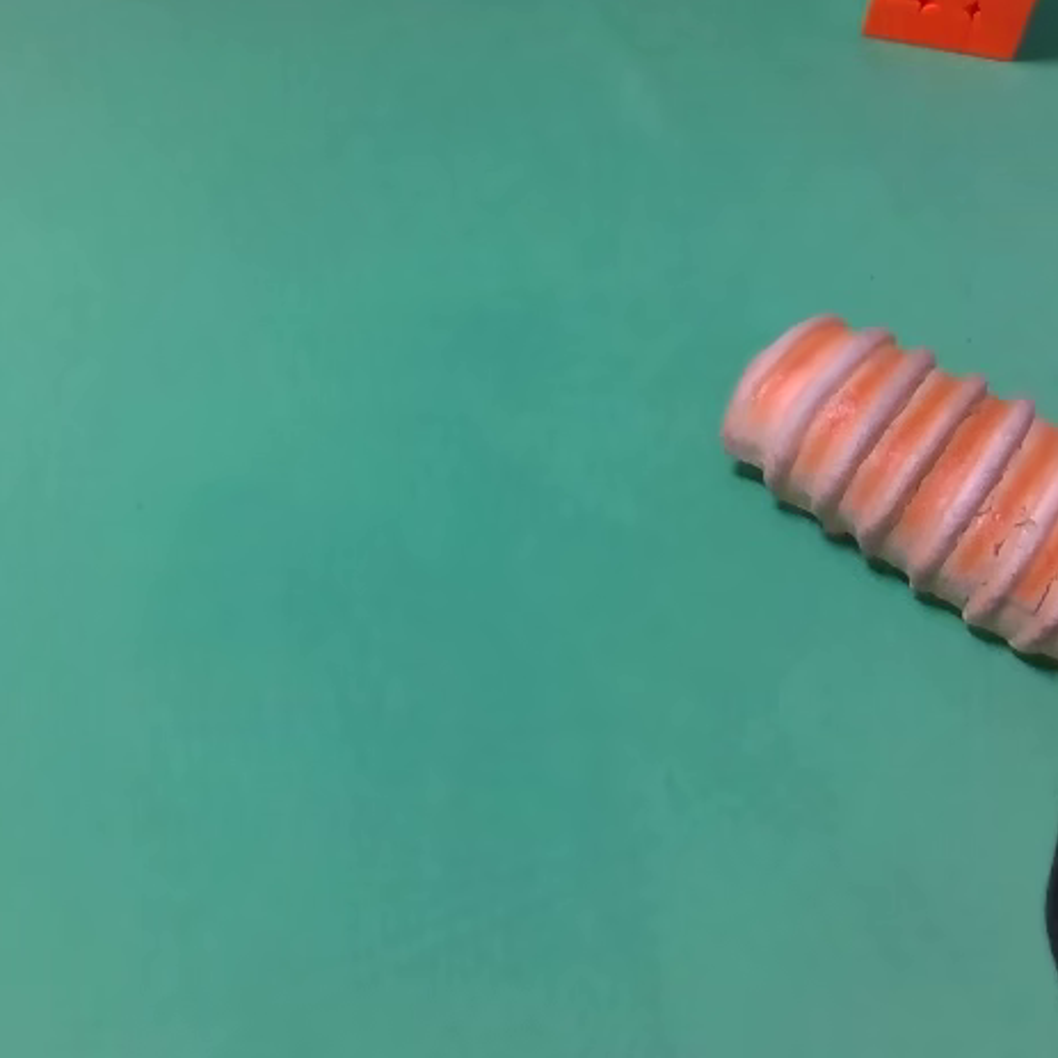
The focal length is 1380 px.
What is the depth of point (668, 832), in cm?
35.7
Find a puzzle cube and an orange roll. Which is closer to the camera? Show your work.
Puzzle cube: at (970, 7), depth: about 50.2 cm
Orange roll: at (1011, 519), depth: about 36.5 cm
Compare the depths: 36.5 < 50.2
Closer to the camera: orange roll
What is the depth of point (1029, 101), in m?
0.50
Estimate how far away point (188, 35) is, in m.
0.53
